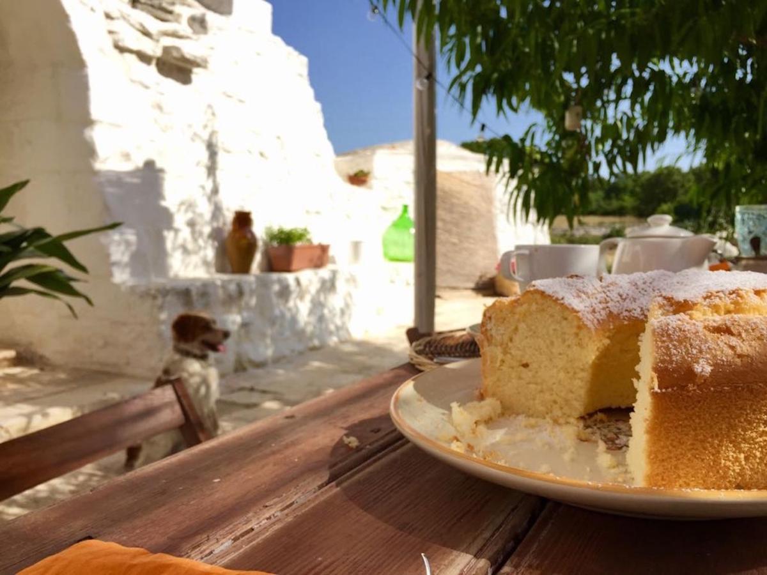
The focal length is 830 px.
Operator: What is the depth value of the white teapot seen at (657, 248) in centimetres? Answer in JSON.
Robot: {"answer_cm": 114.5}
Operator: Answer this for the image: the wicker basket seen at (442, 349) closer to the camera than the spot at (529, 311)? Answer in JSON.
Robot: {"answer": false}
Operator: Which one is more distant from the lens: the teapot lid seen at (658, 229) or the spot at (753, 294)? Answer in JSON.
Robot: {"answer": "teapot lid seen at (658, 229)"}
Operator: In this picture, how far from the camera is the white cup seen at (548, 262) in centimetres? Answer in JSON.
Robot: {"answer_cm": 117.6}
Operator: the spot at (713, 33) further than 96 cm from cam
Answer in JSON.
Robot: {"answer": true}
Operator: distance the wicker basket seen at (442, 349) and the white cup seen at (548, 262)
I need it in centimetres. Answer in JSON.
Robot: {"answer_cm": 19.8}
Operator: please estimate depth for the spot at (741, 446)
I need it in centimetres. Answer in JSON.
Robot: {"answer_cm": 68.7}
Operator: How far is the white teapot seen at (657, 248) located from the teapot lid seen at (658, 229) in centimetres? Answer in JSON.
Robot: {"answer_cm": 9.2}
